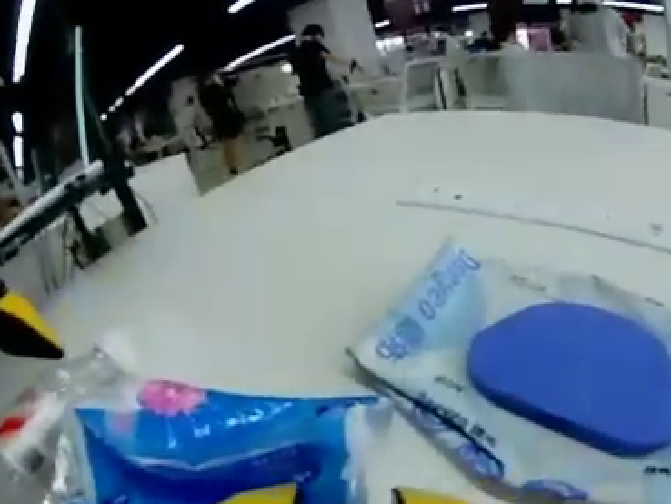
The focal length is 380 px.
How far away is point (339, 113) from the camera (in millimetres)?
3562

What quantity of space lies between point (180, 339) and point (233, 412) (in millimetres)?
121

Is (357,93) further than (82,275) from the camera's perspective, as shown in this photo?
Yes

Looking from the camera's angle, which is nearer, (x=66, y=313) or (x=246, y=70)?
(x=66, y=313)

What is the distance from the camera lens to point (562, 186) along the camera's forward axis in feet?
1.149

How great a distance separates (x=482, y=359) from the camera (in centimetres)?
16.3

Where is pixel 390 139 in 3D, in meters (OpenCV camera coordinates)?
(0.103, -0.221, 0.714)

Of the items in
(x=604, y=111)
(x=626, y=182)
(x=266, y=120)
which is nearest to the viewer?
(x=626, y=182)

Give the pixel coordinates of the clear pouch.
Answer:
(590,390)

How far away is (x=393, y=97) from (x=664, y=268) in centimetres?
296.2

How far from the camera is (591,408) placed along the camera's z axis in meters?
0.119

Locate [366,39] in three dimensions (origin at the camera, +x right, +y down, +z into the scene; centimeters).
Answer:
(44.9, -334.4, 526.0)

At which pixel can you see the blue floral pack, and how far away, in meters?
(222,486), 0.117 meters

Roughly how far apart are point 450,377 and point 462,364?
0.035 feet

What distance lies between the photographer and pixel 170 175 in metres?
1.903

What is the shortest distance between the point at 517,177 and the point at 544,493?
1.201ft

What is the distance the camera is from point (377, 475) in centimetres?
13.6

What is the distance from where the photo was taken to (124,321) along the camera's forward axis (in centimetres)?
32.9

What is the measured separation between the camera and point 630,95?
76.6 cm
